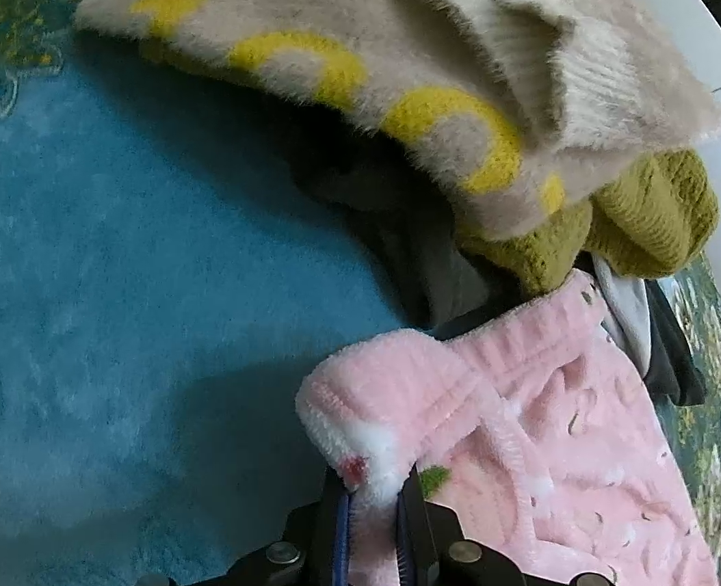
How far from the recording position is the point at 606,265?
12.99 inches

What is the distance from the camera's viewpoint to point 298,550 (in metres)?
0.07

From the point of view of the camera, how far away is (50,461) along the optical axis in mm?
105

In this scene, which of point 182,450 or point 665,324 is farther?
point 665,324

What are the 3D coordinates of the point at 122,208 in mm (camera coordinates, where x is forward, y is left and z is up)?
(152, 97, 38)

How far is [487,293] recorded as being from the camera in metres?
0.22

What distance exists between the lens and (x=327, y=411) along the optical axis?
11.5 cm

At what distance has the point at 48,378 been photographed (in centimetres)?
11.5

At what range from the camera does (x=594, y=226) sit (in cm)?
28.9

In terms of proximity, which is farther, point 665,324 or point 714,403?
point 714,403

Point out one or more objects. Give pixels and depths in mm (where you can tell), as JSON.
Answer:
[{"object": "blue-green floral bedspread", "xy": [95, 278], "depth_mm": 137}, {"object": "pink fleece garment", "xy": [567, 463]}, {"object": "olive knit", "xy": [656, 217], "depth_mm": 256}]

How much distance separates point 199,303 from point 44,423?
0.250 ft

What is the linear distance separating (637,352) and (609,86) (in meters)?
0.30

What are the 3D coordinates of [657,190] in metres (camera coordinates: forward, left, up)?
(0.251, -0.218, 0.087)

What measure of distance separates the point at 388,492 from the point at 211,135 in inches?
6.92

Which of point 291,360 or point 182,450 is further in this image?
point 291,360

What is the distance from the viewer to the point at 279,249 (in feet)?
0.61

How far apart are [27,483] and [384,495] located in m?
0.12
